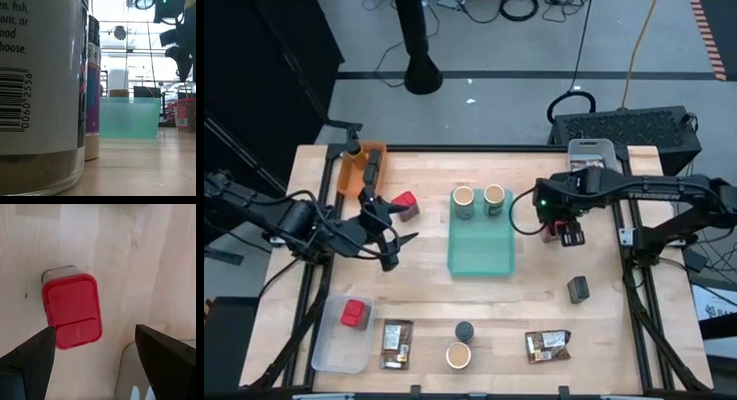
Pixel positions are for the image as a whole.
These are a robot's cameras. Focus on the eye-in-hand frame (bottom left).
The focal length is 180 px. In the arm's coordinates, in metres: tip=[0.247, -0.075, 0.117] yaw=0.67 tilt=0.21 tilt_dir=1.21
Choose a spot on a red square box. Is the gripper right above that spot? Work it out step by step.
Red square box: pixel (71, 310)
Where the gripper would land: (80, 311)
Error right in the image ≈ -0.007 m
Error up in the image ≈ 0.002 m
Image right, in the arm's axes = (cos(yaw), sin(yaw)) = (cos(0.67), sin(0.67)) = (0.784, 0.621)
Image up, in the arm's axes = (-sin(yaw), cos(yaw)) = (-0.621, 0.784)
Move = error right * image right + error up * image up = -0.007 * (0.784, 0.621) + 0.002 * (-0.621, 0.784) = (-0.007, -0.003) m
New position = tip + move = (0.247, -0.075) + (-0.007, -0.003) = (0.240, -0.078) m
Length of the move = sqrt((-0.007)^2 + (-0.003)^2) = 0.008 m
Lined up (within 0.02 m)? 0.008 < 0.02, so yes
